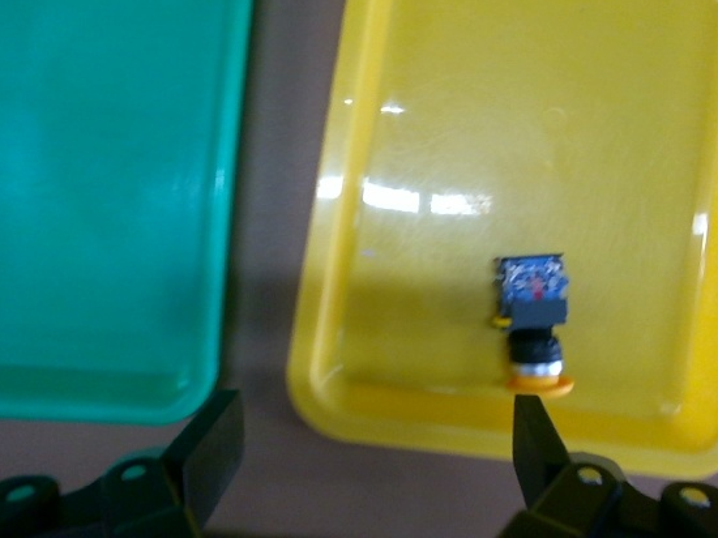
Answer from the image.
down or up in the image to keep the gripper away from the green plastic tray at [123, 8]?
=> Down.
The green plastic tray at [123, 8] left or right of gripper?
=> Left.
In this image, which way should the gripper move vertically to get closer to the yellow tray at [567, 81]? Answer up or down.
=> Up.
Moving the green plastic tray at [123, 8] toward the yellow tray at [567, 81]: is that a move to the left or to the right in this view?
=> Right.
Does the gripper overshoot the yellow tray at [567, 81] with its fingertips when it advances 8 centimetres in its pointing direction? True or false?
=> False.
